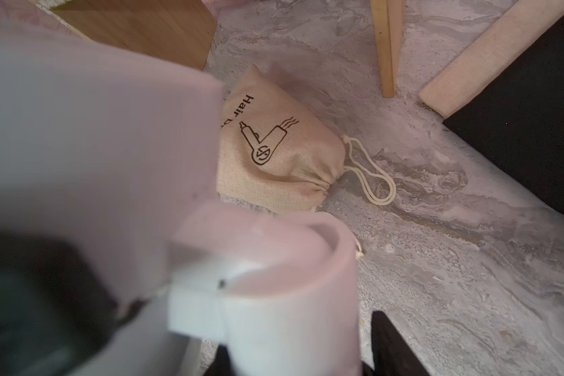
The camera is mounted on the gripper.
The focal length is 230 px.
From the camera's viewpoint, would 'go right of the beige drawstring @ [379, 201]' be a good hint for finding the beige pouch?
(1) no
(2) yes
1
If you faced the camera, which of your ears, right or left, would be farther from the beige drawstring?
(1) left
(2) right
2
